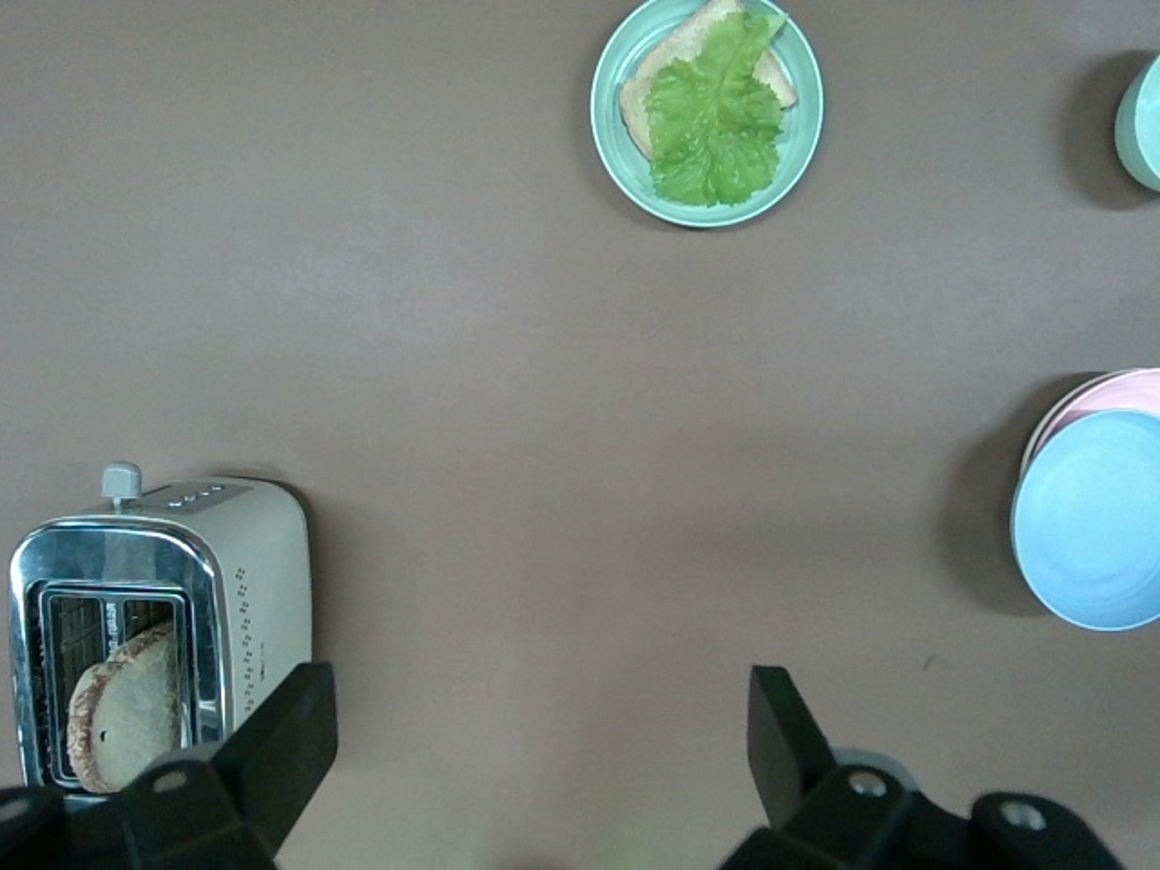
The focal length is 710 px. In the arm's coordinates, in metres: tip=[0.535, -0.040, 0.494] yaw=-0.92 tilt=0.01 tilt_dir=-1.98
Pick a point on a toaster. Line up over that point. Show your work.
Toaster: at (207, 553)
Where the gripper would land: (573, 459)
Gap right in the image ≈ -0.258 m
Gap up in the image ≈ -0.042 m
Image right, in the arm's axes = (cos(yaw), sin(yaw)) = (cos(-0.92), sin(-0.92)) = (0.606, -0.796)
Image up, in the arm's axes = (-sin(yaw), cos(yaw)) = (0.796, 0.606)
Move = gap right · image right + gap up · image up = -0.258 · (0.606, -0.796) + (-0.042) · (0.796, 0.606) = (-0.190, 0.180) m
New position = tip + move = (0.535, -0.040) + (-0.190, 0.180) = (0.345, 0.140) m
Length of the move = √((-0.190)² + 0.180²) = 0.262 m
Lined up to begin with (within 0.02 m)? 0.262 ≥ 0.02, so no
